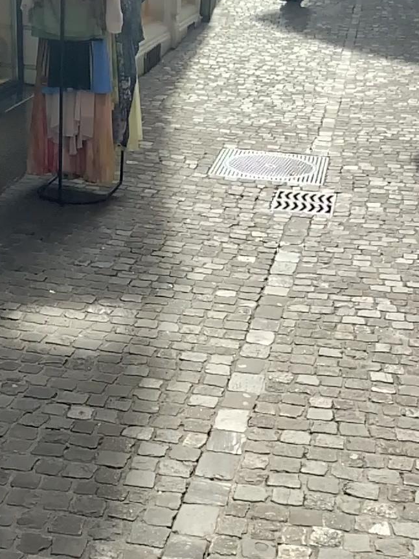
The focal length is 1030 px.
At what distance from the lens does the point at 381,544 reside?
2814 millimetres

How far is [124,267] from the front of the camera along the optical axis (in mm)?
5018

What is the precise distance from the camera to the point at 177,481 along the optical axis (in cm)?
311

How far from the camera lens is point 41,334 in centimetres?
418

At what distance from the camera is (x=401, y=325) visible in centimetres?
451

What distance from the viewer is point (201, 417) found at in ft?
11.6

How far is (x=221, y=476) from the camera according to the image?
3152 mm

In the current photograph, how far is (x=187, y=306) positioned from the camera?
4613 millimetres

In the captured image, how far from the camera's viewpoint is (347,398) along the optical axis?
3761mm
